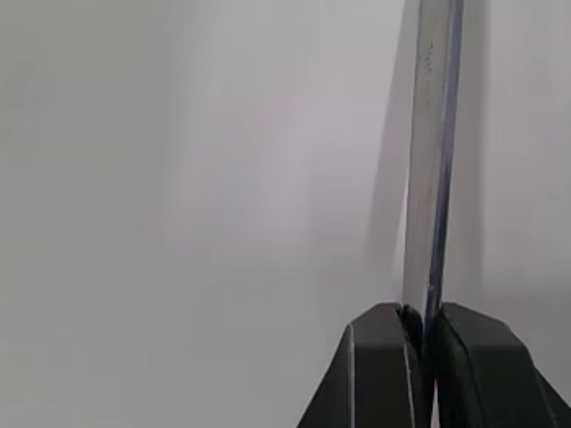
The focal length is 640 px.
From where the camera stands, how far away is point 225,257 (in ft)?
0.38

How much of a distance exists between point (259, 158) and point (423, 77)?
0.108 feet

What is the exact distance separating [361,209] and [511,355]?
0.153 feet

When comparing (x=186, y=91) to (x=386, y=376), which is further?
(x=186, y=91)

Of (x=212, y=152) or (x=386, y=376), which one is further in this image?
(x=212, y=152)

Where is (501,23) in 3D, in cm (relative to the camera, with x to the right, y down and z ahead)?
(3.9, -3.4, 11.7)

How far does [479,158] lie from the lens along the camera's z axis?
0.363 ft

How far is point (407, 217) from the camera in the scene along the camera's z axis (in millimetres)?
111

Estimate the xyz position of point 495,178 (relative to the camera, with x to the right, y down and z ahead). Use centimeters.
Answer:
(3.6, -0.6, 10.9)

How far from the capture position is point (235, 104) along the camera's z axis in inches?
4.92

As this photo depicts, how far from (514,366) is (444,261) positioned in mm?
38

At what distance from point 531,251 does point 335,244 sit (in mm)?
33

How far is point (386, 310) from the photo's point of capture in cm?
8.9

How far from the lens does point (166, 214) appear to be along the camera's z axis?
12.2 cm

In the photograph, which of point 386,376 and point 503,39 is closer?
point 386,376

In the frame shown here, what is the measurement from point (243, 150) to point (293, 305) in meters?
0.03

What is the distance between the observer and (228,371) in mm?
110

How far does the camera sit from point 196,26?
131mm

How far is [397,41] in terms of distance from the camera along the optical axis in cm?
12.0

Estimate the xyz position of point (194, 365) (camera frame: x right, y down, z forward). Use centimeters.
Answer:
(-1.6, 2.7, 11.2)

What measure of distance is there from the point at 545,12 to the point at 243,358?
0.268ft
